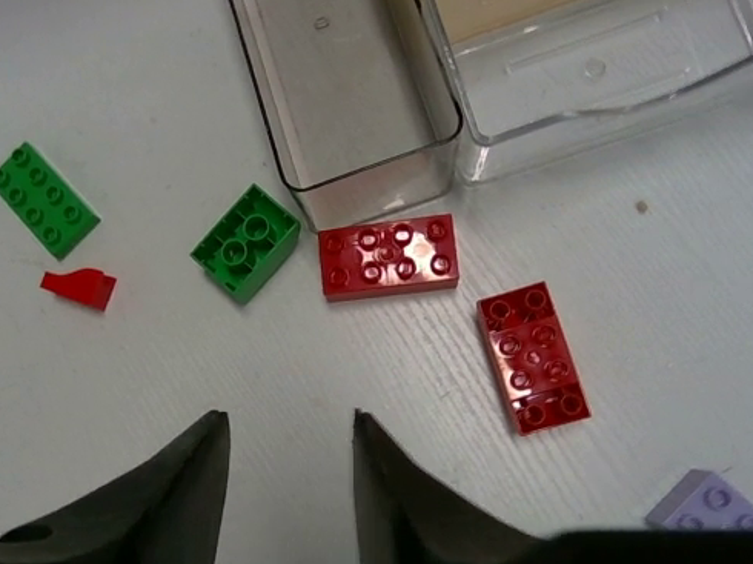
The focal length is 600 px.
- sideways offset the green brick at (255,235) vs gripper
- left: 2.5 cm
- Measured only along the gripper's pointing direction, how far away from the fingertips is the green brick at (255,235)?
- 16.0 cm
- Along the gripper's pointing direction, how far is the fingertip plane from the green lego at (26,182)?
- 20.4 cm
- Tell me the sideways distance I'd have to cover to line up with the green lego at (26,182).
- left: 15.6 cm
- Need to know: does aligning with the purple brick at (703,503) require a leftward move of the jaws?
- nope
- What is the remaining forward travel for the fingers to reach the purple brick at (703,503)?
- 2.9 cm
